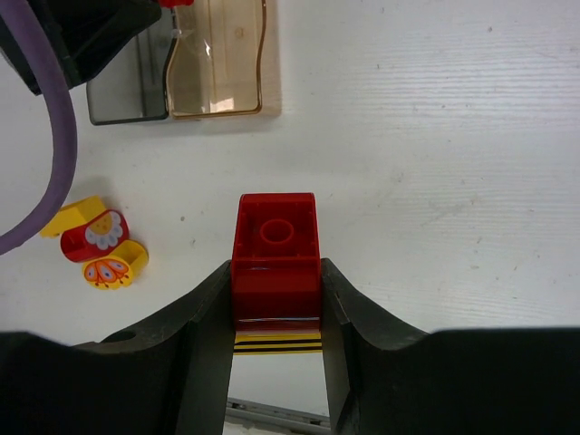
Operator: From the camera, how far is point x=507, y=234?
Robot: approximately 11.8 in
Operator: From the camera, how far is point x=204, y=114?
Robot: approximately 11.1 in
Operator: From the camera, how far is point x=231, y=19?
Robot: approximately 12.8 in
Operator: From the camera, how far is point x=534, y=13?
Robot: approximately 10.5 in
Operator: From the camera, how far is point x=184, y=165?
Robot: approximately 14.5 in
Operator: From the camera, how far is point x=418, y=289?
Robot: approximately 13.0 in
